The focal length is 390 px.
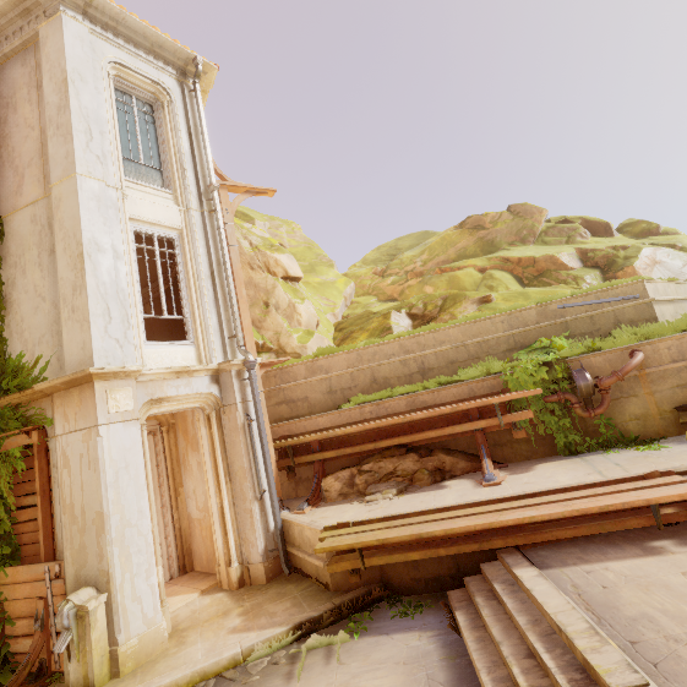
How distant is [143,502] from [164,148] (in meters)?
8.11

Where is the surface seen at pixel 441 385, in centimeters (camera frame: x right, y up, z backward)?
(262, -109, -1057)

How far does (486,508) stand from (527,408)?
321 centimetres

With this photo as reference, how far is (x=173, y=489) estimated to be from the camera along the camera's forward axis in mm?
9742

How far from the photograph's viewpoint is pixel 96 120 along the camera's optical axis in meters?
7.89

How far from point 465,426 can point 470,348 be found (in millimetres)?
2651

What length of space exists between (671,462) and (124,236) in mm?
10699

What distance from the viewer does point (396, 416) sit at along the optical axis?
9.39 meters

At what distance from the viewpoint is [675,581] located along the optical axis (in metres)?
4.60

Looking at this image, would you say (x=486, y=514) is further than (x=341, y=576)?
No

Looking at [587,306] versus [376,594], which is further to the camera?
[587,306]

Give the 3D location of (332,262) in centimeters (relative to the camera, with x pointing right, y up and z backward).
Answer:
(-66, 485, -2306)

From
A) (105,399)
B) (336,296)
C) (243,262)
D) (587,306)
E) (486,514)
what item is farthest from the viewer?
(336,296)

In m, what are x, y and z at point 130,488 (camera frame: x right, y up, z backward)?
(-3.53, -2.37, -6.59)

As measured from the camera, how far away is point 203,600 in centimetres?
791

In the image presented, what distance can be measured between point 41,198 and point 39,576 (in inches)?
274

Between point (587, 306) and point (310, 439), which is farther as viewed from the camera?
point (587, 306)

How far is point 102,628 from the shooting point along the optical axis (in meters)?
5.93

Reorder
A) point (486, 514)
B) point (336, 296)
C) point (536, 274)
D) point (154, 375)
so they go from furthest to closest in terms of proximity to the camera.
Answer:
1. point (336, 296)
2. point (536, 274)
3. point (154, 375)
4. point (486, 514)

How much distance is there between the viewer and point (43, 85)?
310 inches

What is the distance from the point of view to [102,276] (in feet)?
23.7

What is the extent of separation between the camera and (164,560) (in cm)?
941

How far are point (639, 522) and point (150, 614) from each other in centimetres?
748
